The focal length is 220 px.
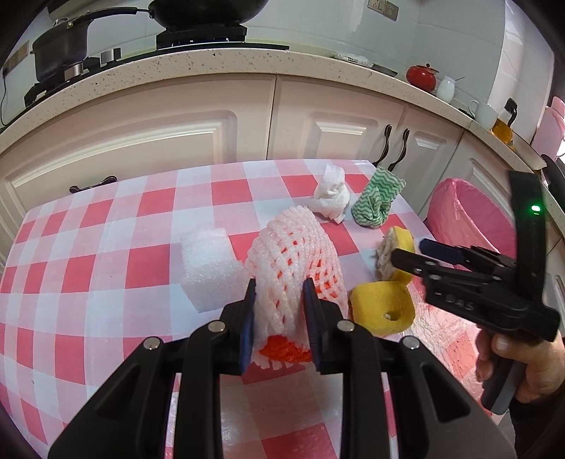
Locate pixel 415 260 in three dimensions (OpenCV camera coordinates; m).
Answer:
(0.115, 0.025, 0.162)

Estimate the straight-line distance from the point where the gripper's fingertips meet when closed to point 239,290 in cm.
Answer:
6.4

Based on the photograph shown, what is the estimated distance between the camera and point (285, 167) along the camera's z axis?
369 millimetres

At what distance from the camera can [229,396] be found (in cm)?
14.2

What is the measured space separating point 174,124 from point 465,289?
0.41 meters

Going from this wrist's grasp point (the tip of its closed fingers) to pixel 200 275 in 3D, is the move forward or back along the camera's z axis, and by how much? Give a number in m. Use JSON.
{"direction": "forward", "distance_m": 0.022}

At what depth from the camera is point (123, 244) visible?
8.79 inches

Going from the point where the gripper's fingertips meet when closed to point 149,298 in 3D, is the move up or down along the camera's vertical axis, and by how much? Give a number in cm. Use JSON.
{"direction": "down", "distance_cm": 3.4}

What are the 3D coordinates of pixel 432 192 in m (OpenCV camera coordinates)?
(0.534, -0.140, 0.628)

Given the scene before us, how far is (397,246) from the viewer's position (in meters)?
0.21

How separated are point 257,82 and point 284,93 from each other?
4.9 cm

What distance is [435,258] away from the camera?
0.20 metres

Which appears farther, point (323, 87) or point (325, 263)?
point (323, 87)

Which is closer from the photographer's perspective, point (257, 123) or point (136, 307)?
point (136, 307)

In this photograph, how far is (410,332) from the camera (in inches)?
7.71

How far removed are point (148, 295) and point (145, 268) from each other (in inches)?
1.39

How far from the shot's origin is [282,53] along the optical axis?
0.23m

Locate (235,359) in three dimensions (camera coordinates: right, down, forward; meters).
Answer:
(-0.016, 0.045, 0.066)

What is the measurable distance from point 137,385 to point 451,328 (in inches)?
12.50

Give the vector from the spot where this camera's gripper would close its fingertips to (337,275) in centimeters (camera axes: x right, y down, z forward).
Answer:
(3.7, -0.6, 0.8)

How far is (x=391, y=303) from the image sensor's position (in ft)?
0.61

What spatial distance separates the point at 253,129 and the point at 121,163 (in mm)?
252

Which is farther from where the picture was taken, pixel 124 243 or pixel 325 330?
pixel 124 243

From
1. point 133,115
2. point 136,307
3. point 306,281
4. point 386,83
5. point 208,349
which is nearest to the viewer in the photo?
point 208,349

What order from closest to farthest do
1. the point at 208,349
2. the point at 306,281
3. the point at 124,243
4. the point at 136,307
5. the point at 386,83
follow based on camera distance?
the point at 208,349
the point at 306,281
the point at 136,307
the point at 124,243
the point at 386,83

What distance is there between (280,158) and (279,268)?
0.34m

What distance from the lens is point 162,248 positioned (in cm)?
23.1
